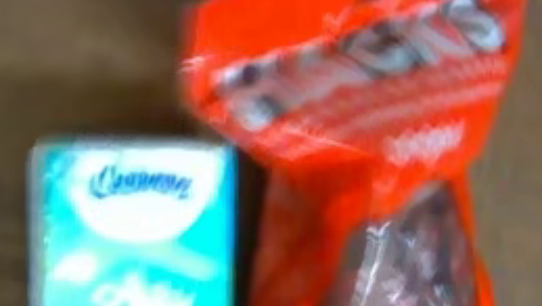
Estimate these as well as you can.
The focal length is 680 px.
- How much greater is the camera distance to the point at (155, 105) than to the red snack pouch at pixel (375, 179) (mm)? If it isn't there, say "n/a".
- approx. 29 millimetres
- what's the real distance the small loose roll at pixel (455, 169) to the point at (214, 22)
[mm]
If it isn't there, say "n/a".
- n/a
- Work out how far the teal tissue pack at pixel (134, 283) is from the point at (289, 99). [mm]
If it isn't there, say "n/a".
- approx. 62 millimetres
